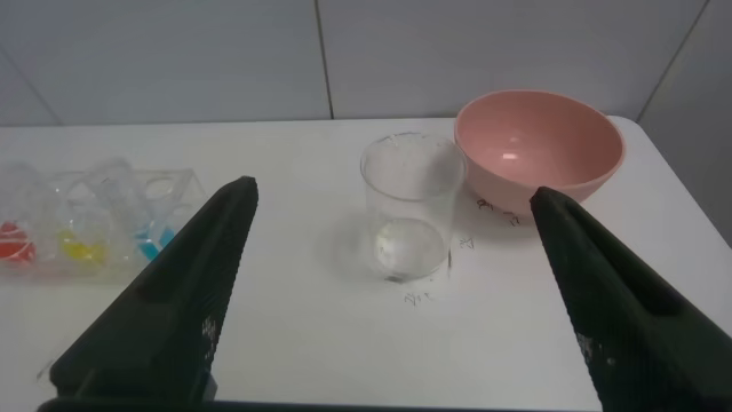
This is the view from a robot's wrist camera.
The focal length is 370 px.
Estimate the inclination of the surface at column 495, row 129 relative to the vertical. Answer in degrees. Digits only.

43

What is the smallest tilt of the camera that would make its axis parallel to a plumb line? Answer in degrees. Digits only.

42

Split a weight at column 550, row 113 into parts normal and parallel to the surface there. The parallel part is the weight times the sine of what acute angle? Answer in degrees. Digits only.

65

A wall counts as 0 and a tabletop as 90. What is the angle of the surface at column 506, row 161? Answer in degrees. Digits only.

62

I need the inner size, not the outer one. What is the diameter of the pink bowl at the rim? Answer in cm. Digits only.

14.4

